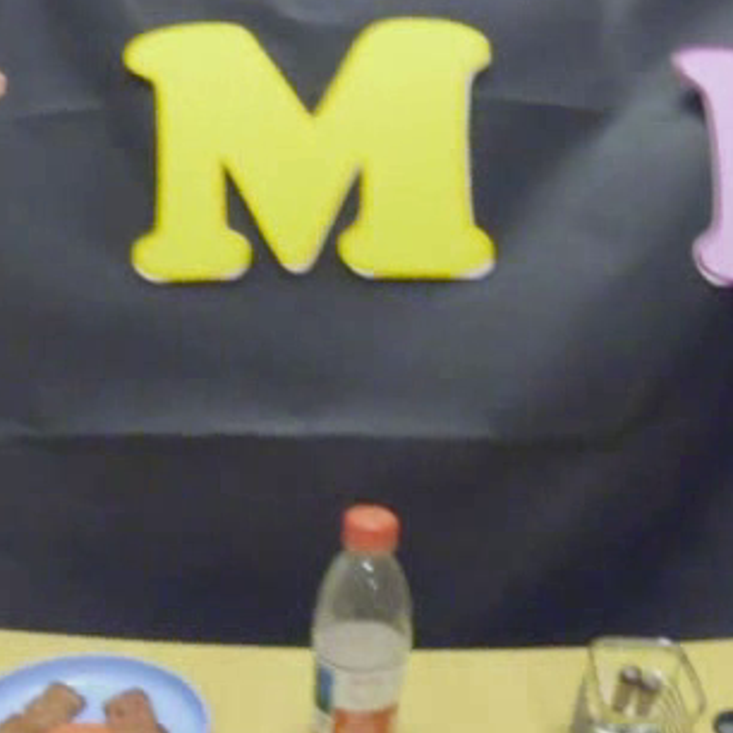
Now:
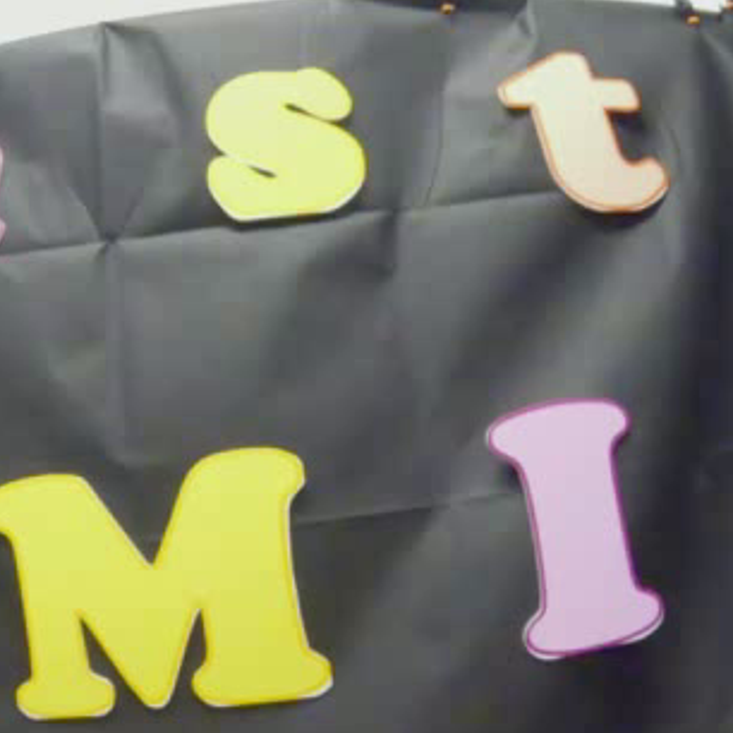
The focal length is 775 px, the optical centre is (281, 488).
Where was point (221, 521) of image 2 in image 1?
[395, 82]
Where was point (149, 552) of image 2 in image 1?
[311, 103]
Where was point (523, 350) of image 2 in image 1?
[707, 12]
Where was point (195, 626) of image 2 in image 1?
[352, 184]
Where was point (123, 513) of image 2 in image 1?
[286, 63]
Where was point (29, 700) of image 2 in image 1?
[149, 258]
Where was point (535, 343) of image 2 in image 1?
[719, 9]
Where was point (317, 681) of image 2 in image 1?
[477, 260]
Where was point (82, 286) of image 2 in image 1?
out of view
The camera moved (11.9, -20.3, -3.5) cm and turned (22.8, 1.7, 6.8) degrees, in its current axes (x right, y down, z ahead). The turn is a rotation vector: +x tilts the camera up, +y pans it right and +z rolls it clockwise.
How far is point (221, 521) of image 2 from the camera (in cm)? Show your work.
Match in image 1: (395, 82)
Lens distortion: too large to triangulate
Estimated depth ≈ 82.2 cm
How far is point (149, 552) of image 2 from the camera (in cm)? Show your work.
Match in image 1: (311, 103)
Lens distortion: too large to triangulate
Estimated depth ≈ 82.3 cm
